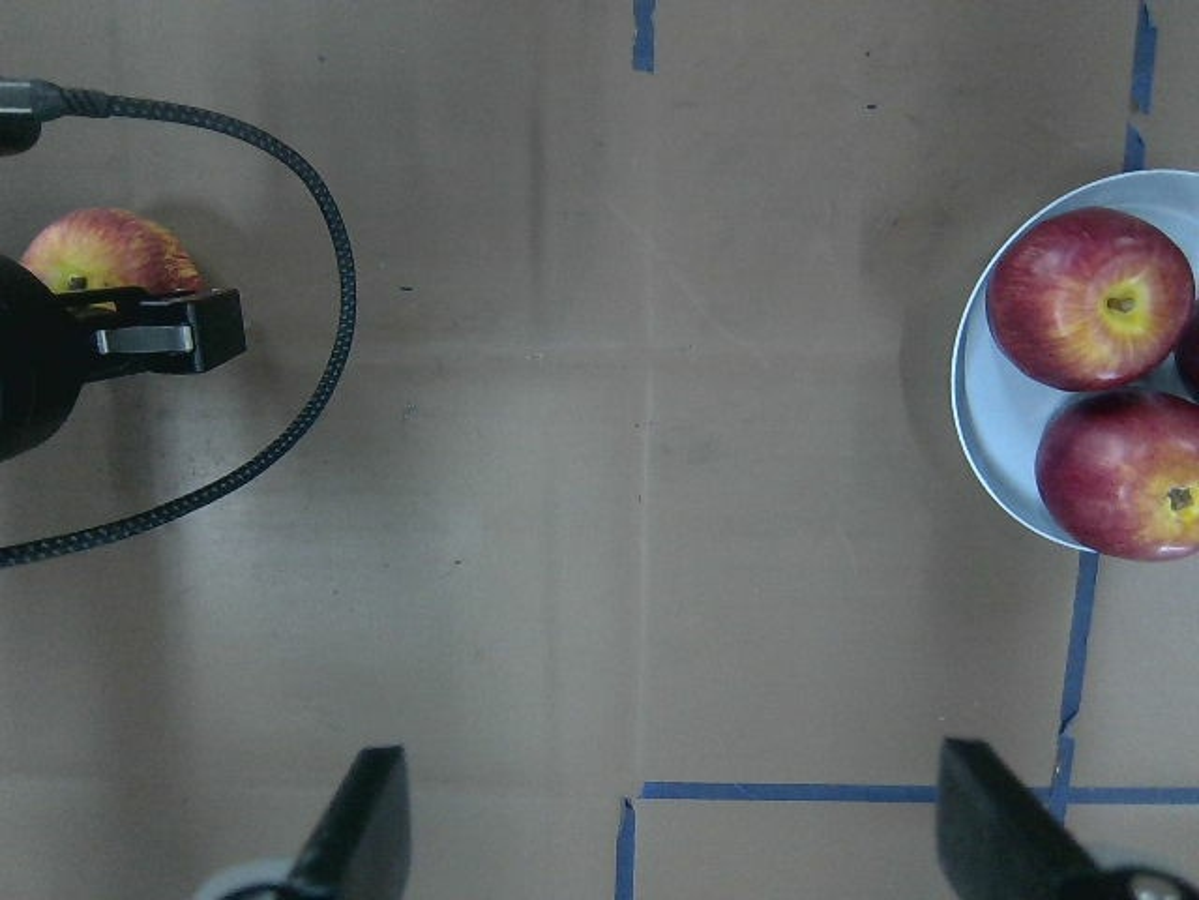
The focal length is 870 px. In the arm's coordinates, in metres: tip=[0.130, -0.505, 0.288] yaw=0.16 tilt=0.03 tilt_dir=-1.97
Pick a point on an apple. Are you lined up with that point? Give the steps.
Apple: at (1093, 289)
Where the gripper would land: (638, 496)
Gap right in the image ≈ 0.186 m
Gap up in the image ≈ 0.098 m
Image right, in the arm's axes = (cos(yaw), sin(yaw)) = (cos(0.16), sin(0.16)) = (0.987, 0.159)
Image up, in the arm's axes = (-sin(yaw), cos(yaw)) = (-0.159, 0.987)
Move = gap right × image right + gap up × image up = 0.186 × (0.987, 0.159) + 0.098 × (-0.159, 0.987) = (0.168, 0.126) m
New position = tip + move = (0.130, -0.505) + (0.168, 0.126) = (0.298, -0.379) m
Distance to move = √(0.168² + 0.126²) = 0.210 m
Lined up (within 0.02 m)? 0.210 ≥ 0.02, so no
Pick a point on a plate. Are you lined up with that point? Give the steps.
Plate: at (1005, 407)
Where the gripper would land: (638, 496)
Gap right in the image ≈ 0.180 m
Gap up in the image ≈ 0.044 m
Image right, in the arm's axes = (cos(yaw), sin(yaw)) = (cos(0.16), sin(0.16)) = (0.987, 0.159)
Image up, in the arm's axes = (-sin(yaw), cos(yaw)) = (-0.159, 0.987)
Move = gap right × image right + gap up × image up = 0.180 × (0.987, 0.159) + 0.044 × (-0.159, 0.987) = (0.171, 0.072) m
New position = tip + move = (0.130, -0.505) + (0.171, 0.072) = (0.301, -0.433) m
Distance to move = √(0.171² + 0.072²) = 0.186 m
Lined up (within 0.02 m)? 0.186 ≥ 0.02, so no
